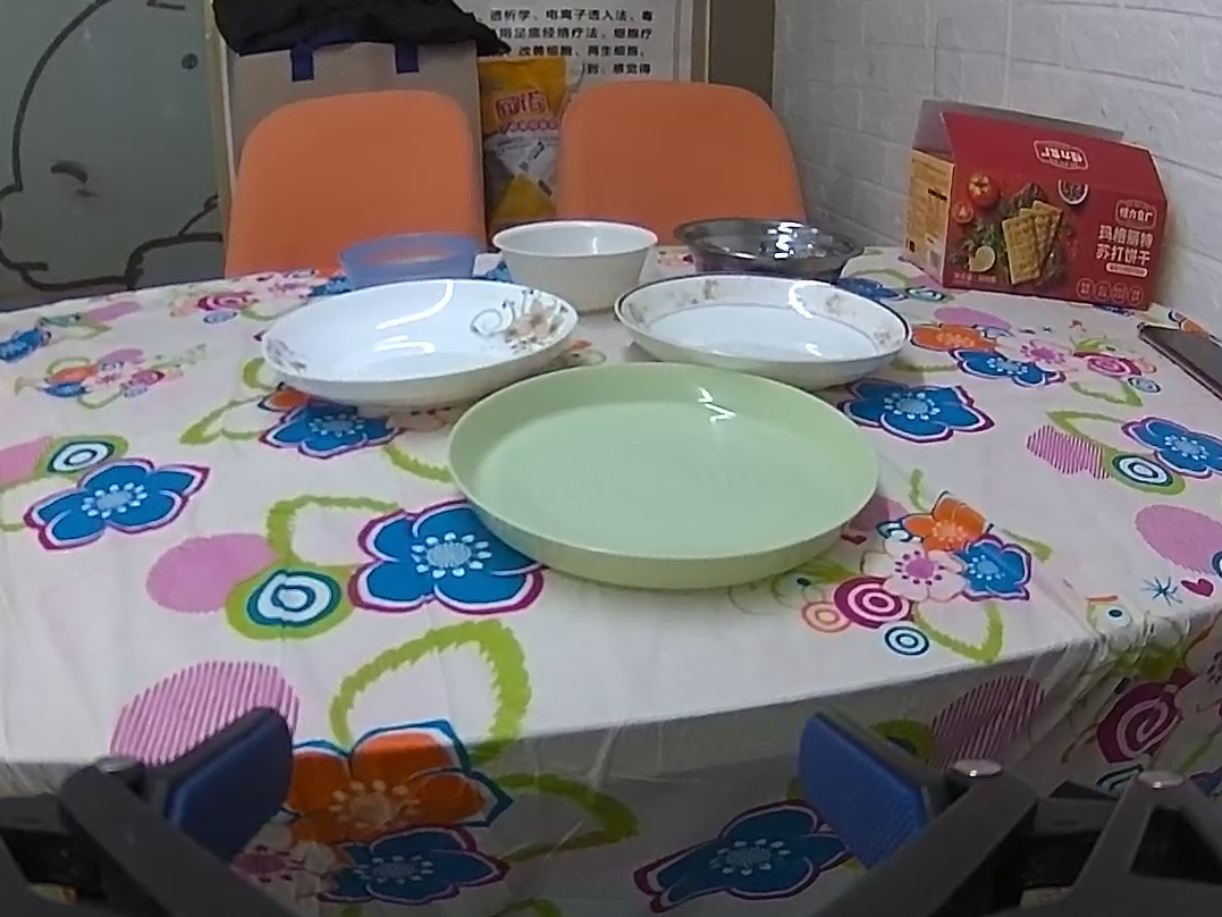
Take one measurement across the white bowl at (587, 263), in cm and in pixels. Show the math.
Actual size ≈ 9.2 cm
Edges: (508, 266), (643, 266)
Apparent size = 643 − 508 = 135 px
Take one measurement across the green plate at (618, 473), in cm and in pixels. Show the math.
Actual size ≈ 17.8 cm
Edges: (455, 476), (877, 476)
Apparent size = 877 − 455 = 422 px
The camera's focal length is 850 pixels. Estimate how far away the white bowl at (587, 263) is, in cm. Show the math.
Depth = focal length × actual size / apparent size = 850 × 9.2 / 135 = 57.9 cm
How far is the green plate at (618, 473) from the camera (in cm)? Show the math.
Depth = focal length × actual size / apparent size = 850 × 17.8 / 422 = 35.9 cm
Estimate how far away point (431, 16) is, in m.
1.24
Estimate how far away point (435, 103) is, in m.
1.07
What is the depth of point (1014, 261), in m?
0.65
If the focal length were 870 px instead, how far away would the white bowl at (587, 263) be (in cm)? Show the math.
Depth = focal length × actual size / apparent size = 870 × 9.2 / 135 = 59.3 cm
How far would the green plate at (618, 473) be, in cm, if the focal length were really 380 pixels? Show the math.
Depth = focal length × actual size / apparent size = 380 × 17.8 / 422 = 16.0 cm
